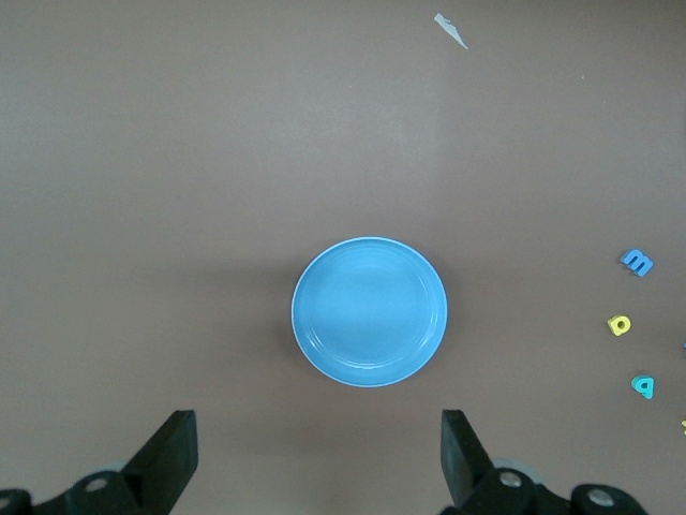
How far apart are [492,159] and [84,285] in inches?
21.46

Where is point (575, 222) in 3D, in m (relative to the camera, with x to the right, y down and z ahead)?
(0.297, -0.051, 0.537)

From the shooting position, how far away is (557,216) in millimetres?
534

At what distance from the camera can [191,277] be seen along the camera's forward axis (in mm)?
533

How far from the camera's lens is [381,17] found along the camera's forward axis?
48.9 centimetres

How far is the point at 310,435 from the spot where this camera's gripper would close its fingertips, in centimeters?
44.8

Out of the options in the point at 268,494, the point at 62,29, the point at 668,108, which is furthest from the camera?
the point at 268,494

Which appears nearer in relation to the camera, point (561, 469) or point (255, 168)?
point (255, 168)

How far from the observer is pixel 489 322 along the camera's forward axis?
0.556m

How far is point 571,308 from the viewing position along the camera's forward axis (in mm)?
556

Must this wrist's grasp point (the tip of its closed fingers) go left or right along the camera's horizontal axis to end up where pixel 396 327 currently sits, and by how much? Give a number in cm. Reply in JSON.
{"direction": "right", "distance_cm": 7.5}

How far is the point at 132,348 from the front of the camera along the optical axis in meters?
0.546

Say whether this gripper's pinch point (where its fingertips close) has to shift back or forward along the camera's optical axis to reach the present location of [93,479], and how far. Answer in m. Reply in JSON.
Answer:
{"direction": "back", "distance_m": 0.061}

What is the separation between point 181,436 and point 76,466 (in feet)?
1.910

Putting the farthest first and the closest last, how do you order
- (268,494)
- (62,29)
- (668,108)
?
(268,494) > (668,108) > (62,29)

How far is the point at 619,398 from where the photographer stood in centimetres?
58.0

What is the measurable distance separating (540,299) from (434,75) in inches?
12.59

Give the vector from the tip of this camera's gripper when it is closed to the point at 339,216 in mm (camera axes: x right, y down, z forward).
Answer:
(1, -120, 361)

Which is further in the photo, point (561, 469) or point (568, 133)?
point (561, 469)

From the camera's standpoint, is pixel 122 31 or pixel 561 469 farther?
pixel 561 469

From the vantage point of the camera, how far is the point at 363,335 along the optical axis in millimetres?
544

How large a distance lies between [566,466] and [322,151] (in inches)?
22.04

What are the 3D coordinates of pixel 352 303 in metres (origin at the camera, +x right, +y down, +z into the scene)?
(0.007, 0.053, 0.538)

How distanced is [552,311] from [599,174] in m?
0.187

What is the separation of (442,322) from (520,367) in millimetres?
141

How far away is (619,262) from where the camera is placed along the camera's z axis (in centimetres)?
54.7

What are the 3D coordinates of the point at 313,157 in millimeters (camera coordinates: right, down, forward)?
(-41, -129, 513)
